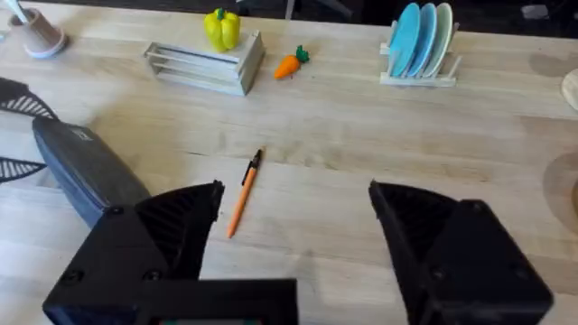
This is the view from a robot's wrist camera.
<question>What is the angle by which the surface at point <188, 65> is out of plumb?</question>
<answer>20°</answer>
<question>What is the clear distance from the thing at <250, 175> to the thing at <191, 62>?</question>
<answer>0.11 metres</answer>
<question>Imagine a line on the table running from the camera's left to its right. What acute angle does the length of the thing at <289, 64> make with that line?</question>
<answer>43°</answer>
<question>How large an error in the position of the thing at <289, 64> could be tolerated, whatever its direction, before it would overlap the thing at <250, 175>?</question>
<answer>0.14 metres</answer>
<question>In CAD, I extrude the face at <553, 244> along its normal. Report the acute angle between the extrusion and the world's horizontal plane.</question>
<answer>90°</answer>
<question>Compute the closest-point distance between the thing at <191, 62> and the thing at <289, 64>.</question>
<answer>0.03 metres</answer>
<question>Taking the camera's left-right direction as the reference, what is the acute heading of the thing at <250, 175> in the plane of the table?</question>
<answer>74°</answer>
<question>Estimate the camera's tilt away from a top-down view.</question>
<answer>25°</answer>
